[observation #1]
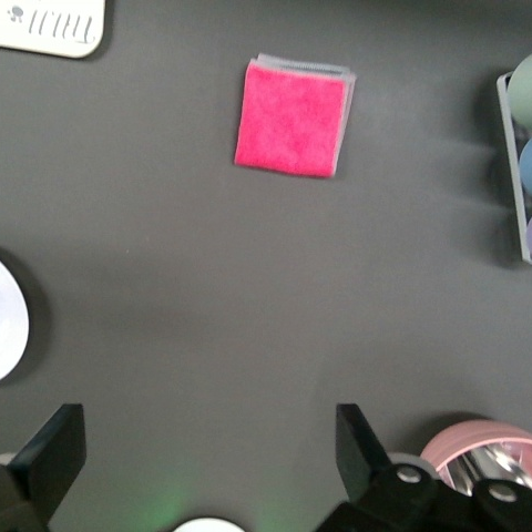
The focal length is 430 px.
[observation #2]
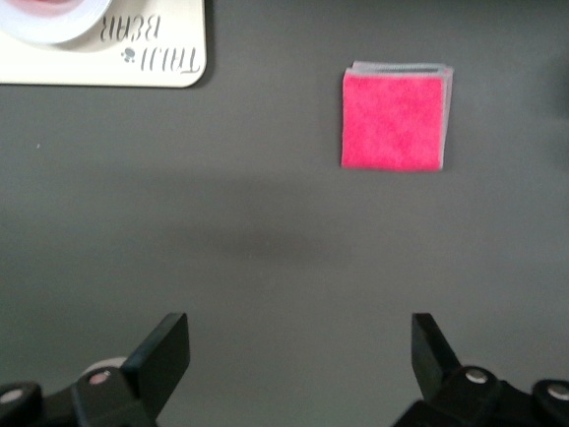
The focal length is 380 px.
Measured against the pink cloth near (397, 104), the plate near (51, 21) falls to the left in the image.
